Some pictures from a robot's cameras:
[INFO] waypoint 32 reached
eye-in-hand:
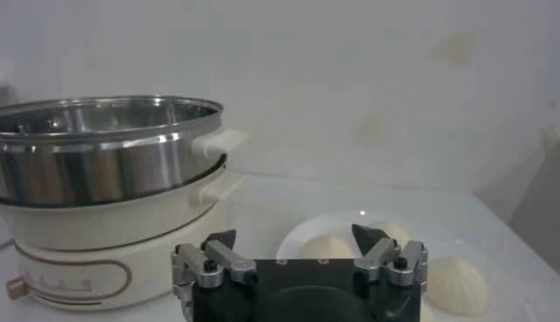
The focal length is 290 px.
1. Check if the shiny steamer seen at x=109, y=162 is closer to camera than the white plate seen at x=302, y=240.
yes
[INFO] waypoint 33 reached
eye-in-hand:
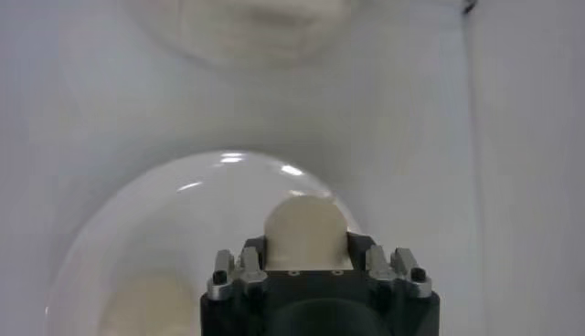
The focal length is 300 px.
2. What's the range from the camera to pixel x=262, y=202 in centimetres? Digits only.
32.6
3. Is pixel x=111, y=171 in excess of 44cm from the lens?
no
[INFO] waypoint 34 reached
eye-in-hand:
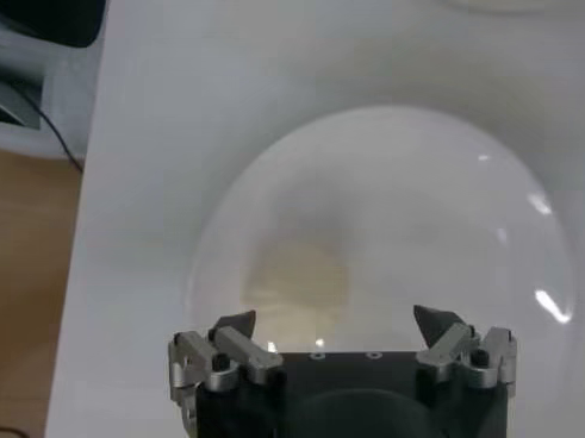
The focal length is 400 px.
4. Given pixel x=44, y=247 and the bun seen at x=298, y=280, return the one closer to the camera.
bun seen at x=298, y=280
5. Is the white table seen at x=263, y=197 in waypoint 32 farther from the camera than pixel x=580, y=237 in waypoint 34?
yes
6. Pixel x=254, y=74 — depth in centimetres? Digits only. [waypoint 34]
31.1
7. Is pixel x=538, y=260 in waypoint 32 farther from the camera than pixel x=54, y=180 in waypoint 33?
yes
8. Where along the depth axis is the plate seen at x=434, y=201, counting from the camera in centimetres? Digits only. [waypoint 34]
31.8
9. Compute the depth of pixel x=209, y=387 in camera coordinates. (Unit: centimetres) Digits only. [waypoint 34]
14.7
